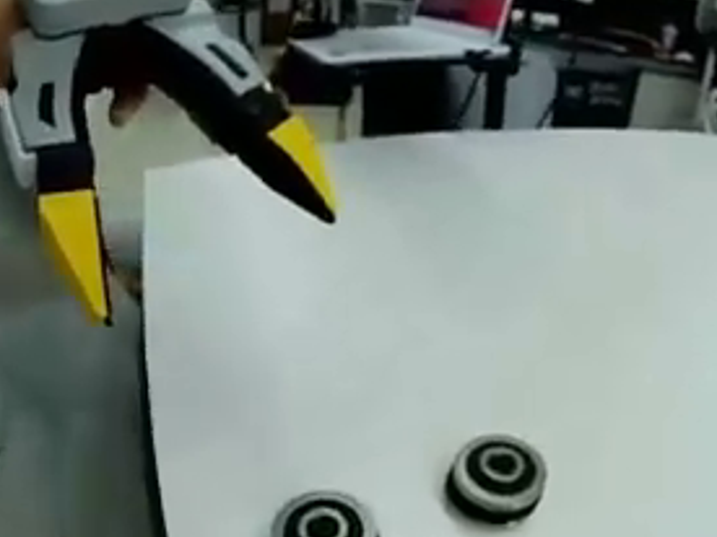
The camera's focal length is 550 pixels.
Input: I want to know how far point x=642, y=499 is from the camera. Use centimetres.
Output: 22 cm.
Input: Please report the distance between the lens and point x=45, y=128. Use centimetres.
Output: I'd estimate 18 cm.
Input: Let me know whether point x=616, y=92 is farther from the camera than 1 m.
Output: Yep
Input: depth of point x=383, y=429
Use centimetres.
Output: 26 cm or so.
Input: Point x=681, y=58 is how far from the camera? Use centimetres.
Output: Roughly 193 cm from the viewpoint.
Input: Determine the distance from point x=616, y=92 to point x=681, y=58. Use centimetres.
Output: Looks like 45 cm.
